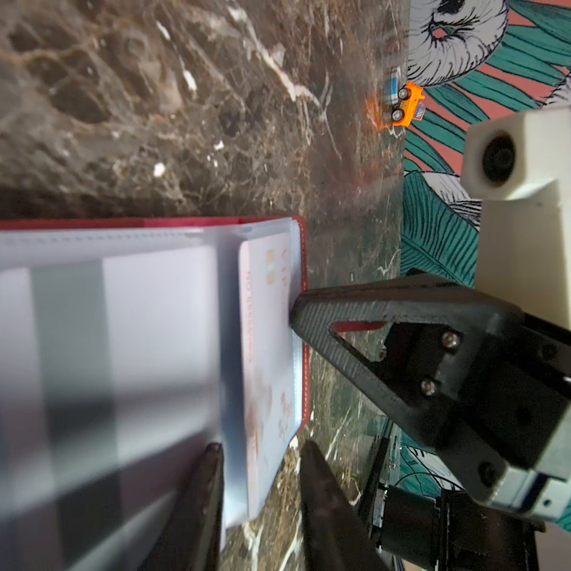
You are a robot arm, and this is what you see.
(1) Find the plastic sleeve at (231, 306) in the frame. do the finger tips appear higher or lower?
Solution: Lower
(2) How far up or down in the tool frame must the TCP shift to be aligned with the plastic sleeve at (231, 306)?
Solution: Up 0.036 m
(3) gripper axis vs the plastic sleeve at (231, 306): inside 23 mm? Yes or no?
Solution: No
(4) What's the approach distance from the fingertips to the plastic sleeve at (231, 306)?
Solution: Approximately 0.022 m
